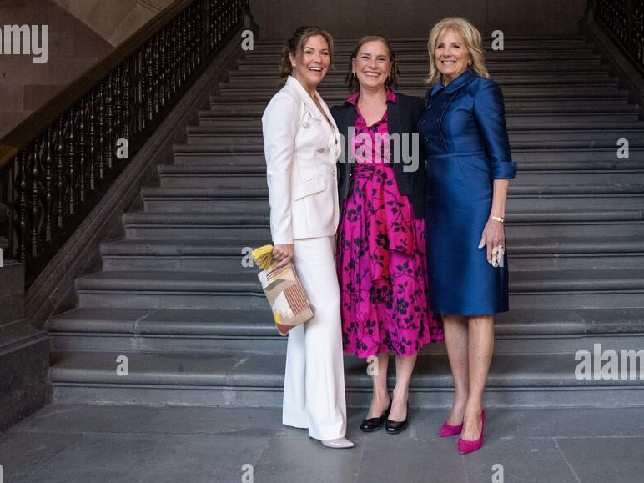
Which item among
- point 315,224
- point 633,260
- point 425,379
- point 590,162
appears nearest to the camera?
point 315,224

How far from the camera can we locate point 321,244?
2.74m

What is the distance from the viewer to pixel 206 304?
4274 millimetres

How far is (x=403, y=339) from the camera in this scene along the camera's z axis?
2.80 m

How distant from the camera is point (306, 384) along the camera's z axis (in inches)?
112

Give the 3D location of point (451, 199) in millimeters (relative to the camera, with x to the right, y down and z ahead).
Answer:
(552, -178, 2641)

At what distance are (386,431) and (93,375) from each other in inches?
63.7

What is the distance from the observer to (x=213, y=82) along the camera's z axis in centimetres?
723

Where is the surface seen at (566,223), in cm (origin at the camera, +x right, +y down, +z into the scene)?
(191, -14, 480)

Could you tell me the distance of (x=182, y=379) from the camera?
3.49m

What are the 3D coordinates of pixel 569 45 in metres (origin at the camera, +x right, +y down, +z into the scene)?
(3.28, -2.59, 7.97)

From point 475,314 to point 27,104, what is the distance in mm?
9916

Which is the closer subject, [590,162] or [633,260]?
[633,260]

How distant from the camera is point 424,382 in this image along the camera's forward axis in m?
3.31

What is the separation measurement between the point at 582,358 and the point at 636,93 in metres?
4.05

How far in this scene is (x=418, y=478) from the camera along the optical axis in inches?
97.5

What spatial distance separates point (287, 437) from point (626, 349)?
6.36 feet

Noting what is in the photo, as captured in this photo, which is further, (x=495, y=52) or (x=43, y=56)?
(x=43, y=56)

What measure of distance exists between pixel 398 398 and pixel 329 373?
394mm

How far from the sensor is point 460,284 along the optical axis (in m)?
2.63

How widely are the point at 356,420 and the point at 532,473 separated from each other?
0.91 meters

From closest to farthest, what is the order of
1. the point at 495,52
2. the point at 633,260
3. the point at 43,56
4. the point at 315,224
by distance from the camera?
the point at 315,224 < the point at 633,260 < the point at 495,52 < the point at 43,56

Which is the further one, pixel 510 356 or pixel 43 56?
pixel 43 56
